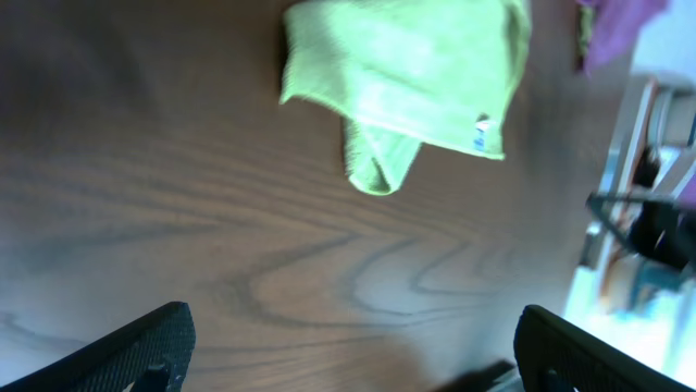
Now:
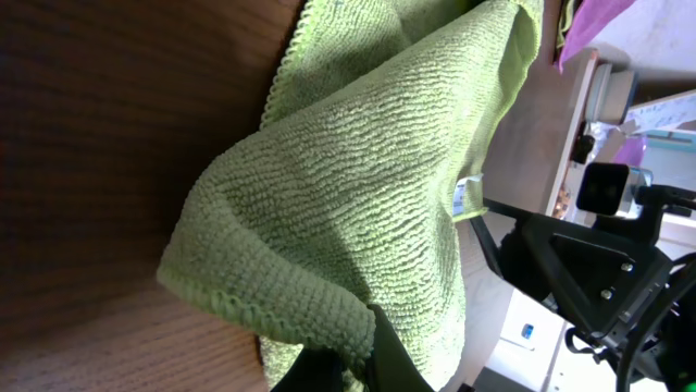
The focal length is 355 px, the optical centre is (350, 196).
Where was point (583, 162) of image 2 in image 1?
[650, 186]
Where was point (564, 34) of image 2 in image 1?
[587, 45]
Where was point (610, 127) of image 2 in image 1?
[677, 151]
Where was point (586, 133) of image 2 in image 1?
[650, 158]
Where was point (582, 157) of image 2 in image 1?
[647, 180]
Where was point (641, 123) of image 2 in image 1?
out of view
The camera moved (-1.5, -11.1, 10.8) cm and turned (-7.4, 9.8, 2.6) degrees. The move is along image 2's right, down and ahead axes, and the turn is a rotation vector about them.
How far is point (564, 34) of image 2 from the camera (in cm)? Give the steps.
Match in image 1: (587, 45)
Lens distortion: small
With the camera's turn undone = (587, 45) rotated by (7.4, -9.8, -2.6) degrees = (512, -5)
Parallax in x = 512 - 564 = -52 px
Pixels from centre = 512 - 350 = 162 px
Depth = (focal length × move right - pixels from centre × move ahead) / parallax = (355 × (-1.5) - 162 × 10.8) / (-52) = (-532.5 - 1749.6) / (-52) = -2282.1 / (-52) = 43.9 cm
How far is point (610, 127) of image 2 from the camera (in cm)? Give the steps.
Match in image 1: (677, 151)
Lens distortion: small
With the camera's turn undone = (677, 151) rotated by (7.4, -9.8, -2.6) degrees = (583, 100)
Parallax in x = 583 - 610 = -27 px
Pixels from centre = 583 - 350 = 233 px
Depth = (focal length × move right - pixels from centre × move ahead) / parallax = (355 × (-1.5) - 233 × 10.8) / (-27) = (-532.5 - 2516.4) / (-27) = -3048.9 / (-27) = 112.9 cm
